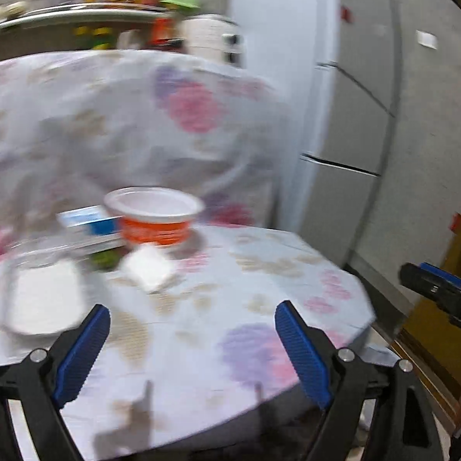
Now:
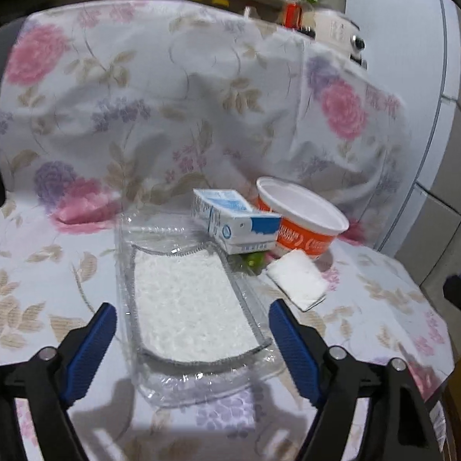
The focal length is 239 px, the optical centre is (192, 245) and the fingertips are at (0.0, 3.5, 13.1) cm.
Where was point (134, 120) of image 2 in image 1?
[9, 168]
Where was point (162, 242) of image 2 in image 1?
[39, 260]
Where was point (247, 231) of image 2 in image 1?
[83, 236]
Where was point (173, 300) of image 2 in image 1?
[37, 299]
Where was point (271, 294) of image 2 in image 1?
[121, 283]
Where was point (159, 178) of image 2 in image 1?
[37, 209]
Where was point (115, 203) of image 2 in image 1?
[10, 236]
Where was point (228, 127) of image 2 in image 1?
[81, 154]
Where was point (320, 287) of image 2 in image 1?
[165, 272]
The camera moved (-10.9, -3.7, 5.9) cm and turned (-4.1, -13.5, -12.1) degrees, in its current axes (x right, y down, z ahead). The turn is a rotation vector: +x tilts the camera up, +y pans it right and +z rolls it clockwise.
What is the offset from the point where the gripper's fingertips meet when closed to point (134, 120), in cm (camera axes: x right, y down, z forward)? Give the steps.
In image 1: (9, 168)
Lens distortion: too large to triangulate
Estimated depth ≈ 26.1 cm
Right of the camera ≈ -7.2 cm
Down from the camera ≈ -15.5 cm
Offset = (right, down, depth) - fingertips = (-7.2, -15.5, 26.1) - (0.0, 3.5, 13.1) = (-7.2, -19.0, 13.0) cm
Between the fingers? no
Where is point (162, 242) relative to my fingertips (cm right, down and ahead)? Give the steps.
In image 1: (39, 260)
Lens distortion: too large to triangulate
Estimated depth ≈ 29.6 cm
Right of the camera = (x - centre x) × depth / focal length = (162 - 192) × 29.6 / 239 = -3.7 cm
Down from the camera = (y - centre y) × depth / focal length = (242 - 245) × 29.6 / 239 = -0.4 cm
Offset = (right, down, depth) - fingertips = (-3.7, -0.4, 29.6) - (0.0, 3.5, 13.1) = (-3.7, -3.9, 16.5) cm
Between the fingers? no
